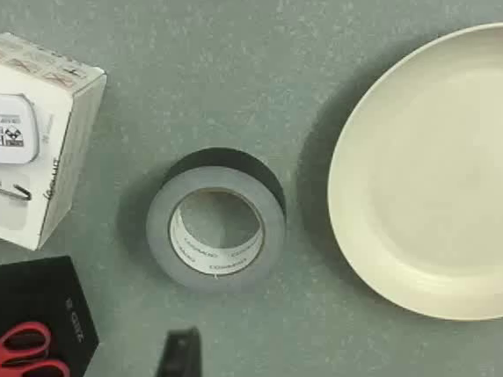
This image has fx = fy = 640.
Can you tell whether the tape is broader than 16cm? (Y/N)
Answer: N.
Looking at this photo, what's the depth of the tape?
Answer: 51cm.
